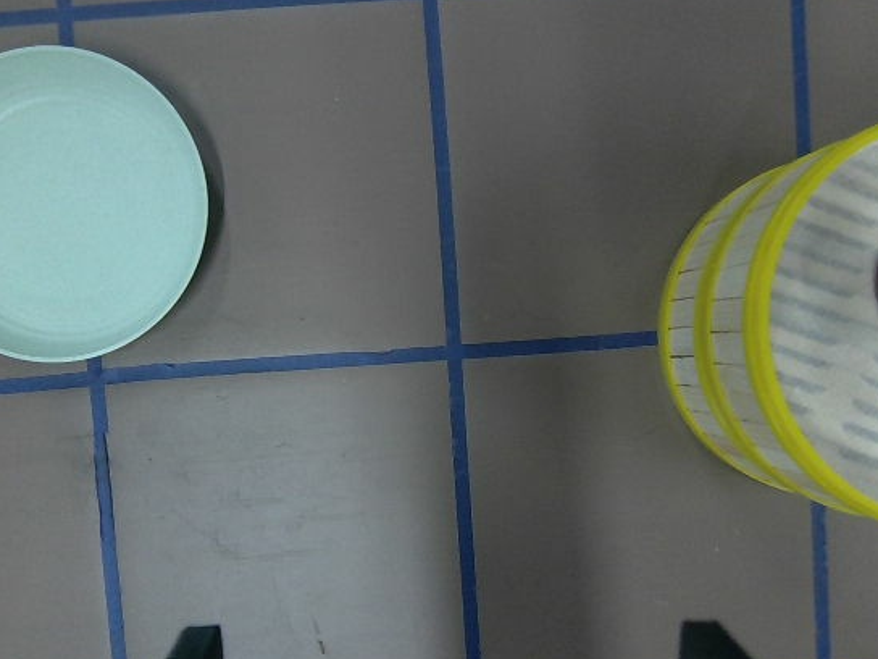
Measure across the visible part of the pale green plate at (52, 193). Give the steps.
True size ≈ 19.7 cm
Edge pixels: (50, 47), (50, 360)
Apparent size = 360 - 47 = 313 px
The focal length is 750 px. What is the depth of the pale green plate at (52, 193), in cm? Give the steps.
Distance from the camera = focal length * true size / apparent size = 750 * 19.7 / 313 = 47.2 cm
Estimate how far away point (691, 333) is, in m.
0.450
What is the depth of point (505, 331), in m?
0.501
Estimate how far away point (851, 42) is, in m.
0.494
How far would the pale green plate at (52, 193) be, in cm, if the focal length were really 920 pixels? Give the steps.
Distance from the camera = focal length * true size / apparent size = 920 * 19.7 / 313 = 57.9 cm
